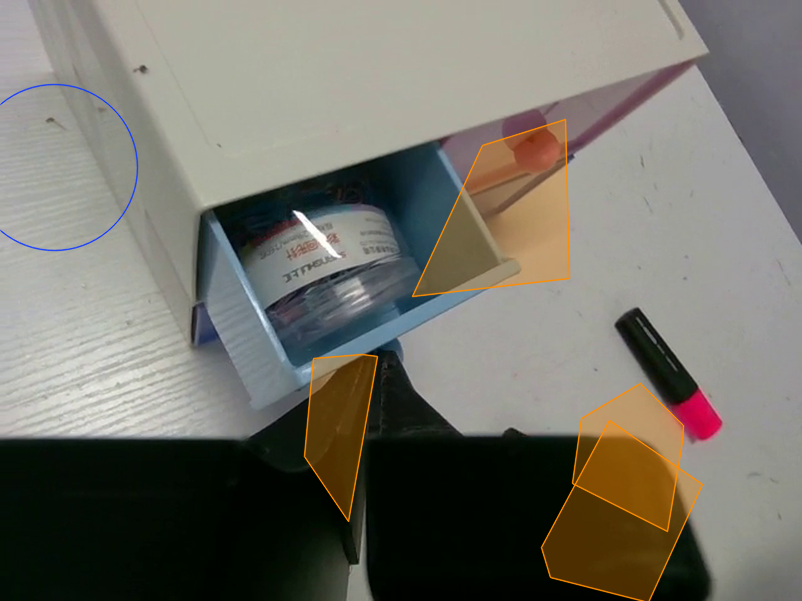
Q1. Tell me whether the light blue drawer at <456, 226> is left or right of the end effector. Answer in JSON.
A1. {"result": "right"}

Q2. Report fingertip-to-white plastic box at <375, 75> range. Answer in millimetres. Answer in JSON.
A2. {"result_mm": 83}

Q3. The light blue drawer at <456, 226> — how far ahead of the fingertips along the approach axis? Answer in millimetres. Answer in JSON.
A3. {"result_mm": 35}

